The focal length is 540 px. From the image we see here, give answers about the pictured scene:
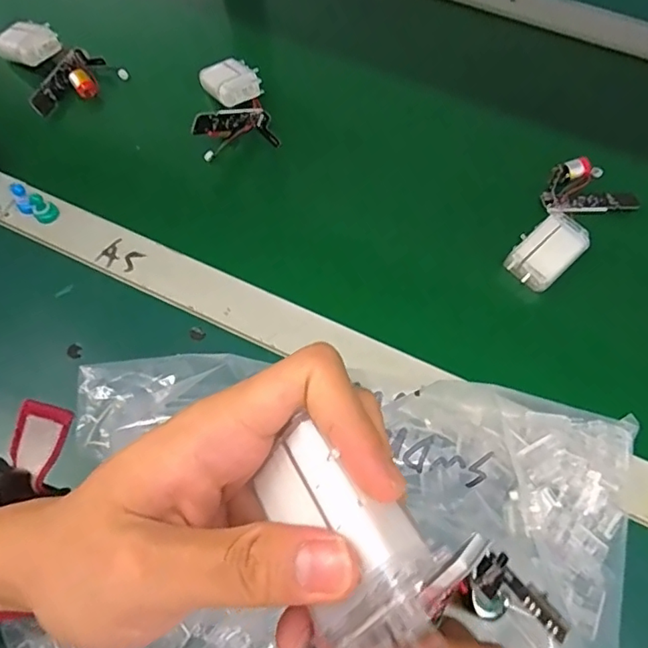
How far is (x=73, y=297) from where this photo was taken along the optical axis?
16.45 inches

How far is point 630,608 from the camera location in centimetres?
33.5

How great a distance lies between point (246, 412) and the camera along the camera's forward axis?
153 millimetres

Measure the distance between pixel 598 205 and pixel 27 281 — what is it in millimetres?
470

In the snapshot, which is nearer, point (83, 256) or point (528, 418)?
point (528, 418)

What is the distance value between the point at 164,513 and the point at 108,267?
32.1cm

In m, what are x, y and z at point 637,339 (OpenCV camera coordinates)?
(0.404, 0.020, 0.691)

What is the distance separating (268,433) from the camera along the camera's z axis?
15.9 centimetres

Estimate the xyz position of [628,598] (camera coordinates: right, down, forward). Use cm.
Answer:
(19.1, 17.2, 33.7)

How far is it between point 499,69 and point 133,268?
1.533ft

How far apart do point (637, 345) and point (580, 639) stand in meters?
0.485

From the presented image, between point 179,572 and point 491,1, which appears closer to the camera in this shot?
point 179,572

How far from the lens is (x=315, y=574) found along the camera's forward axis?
13.6cm

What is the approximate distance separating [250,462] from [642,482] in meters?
0.307

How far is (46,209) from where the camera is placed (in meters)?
0.439

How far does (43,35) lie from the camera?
0.499 meters

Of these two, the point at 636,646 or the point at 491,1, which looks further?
the point at 491,1

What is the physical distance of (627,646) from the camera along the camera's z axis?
32.7 cm

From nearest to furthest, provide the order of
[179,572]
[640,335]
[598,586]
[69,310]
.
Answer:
[179,572] < [598,586] < [69,310] < [640,335]

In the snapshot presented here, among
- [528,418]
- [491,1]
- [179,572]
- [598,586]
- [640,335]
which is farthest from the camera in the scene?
[640,335]

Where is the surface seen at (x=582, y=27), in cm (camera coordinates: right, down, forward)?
(27.4, -31.3, 56.8)

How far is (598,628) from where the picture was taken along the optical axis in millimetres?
313

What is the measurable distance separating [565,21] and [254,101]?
1.148ft
